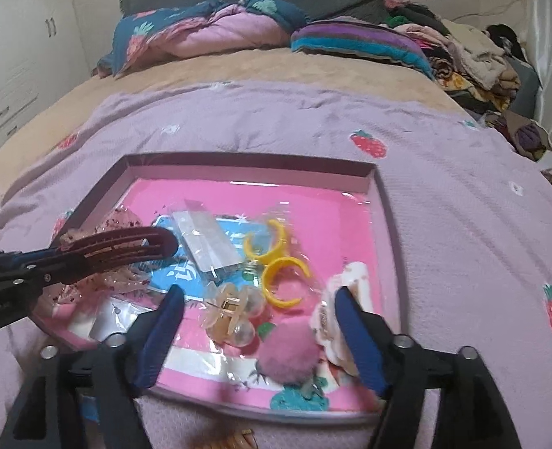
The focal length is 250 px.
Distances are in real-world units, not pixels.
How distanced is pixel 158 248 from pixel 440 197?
0.302 metres

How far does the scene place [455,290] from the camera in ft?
0.573

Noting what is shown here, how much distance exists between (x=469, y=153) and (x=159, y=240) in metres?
0.477

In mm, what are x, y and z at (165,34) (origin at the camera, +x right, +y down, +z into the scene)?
(-479, -861, 817)

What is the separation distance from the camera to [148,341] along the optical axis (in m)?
0.070

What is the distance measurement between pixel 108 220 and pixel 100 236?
40 millimetres

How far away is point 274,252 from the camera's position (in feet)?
0.636

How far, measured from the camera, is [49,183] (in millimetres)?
283

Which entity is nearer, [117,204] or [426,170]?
[117,204]

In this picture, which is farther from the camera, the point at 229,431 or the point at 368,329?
the point at 229,431

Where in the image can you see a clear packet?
[208, 244]

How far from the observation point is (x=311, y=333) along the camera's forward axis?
13.6cm

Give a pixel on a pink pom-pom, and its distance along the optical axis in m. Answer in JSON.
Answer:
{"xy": [290, 359], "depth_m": 0.126}

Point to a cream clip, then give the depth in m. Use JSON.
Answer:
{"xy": [328, 322], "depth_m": 0.146}

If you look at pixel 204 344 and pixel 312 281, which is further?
pixel 312 281

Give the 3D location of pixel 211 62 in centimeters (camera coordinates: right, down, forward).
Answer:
(-24.3, -63.8, 81.9)

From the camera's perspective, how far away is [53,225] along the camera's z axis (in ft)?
0.769

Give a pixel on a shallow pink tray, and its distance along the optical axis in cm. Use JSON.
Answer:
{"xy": [389, 223], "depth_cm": 19.7}

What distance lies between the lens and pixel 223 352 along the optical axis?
0.155 metres

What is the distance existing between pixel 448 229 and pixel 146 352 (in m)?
0.272

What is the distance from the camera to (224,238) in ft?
0.694
